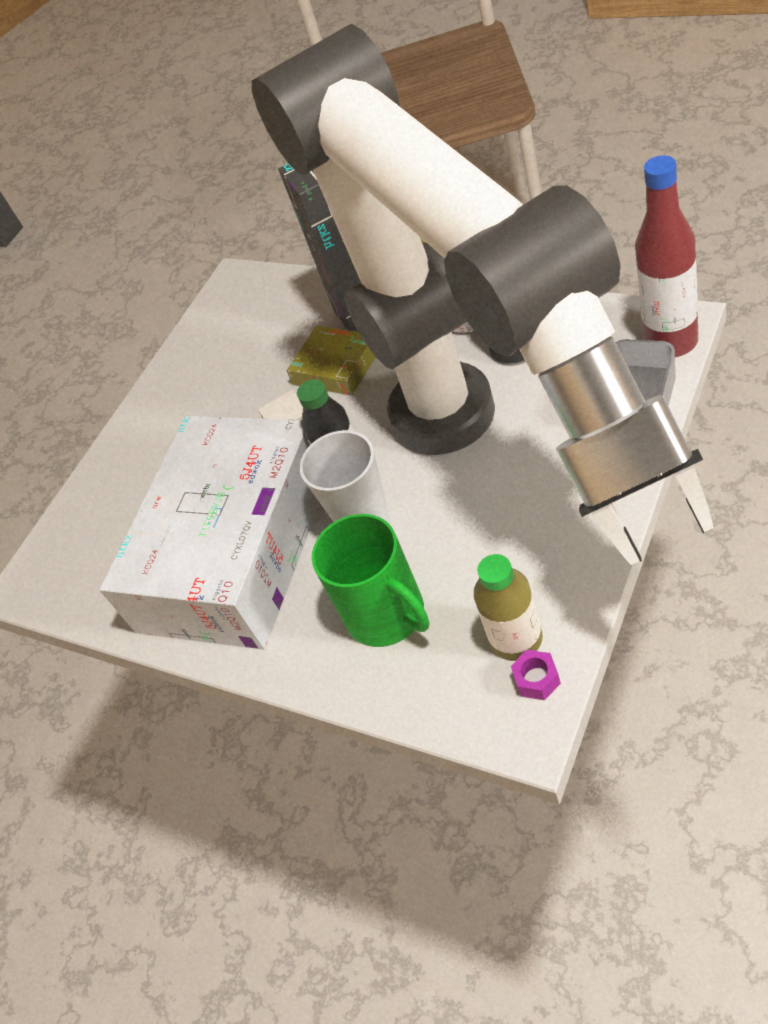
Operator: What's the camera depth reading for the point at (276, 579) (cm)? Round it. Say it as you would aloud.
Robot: One hundred eight centimetres.
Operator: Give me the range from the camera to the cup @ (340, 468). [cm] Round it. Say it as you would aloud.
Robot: One hundred ten centimetres.
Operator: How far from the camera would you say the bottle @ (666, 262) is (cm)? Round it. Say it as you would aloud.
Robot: One hundred five centimetres.
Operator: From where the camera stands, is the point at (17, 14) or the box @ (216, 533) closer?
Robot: The box @ (216, 533).
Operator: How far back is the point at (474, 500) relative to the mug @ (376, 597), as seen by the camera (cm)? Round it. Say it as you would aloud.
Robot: Fifteen centimetres.
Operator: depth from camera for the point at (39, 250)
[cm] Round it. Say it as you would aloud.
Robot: Three hundred twelve centimetres.
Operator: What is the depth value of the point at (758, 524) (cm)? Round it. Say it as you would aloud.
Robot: One hundred ninety-one centimetres.
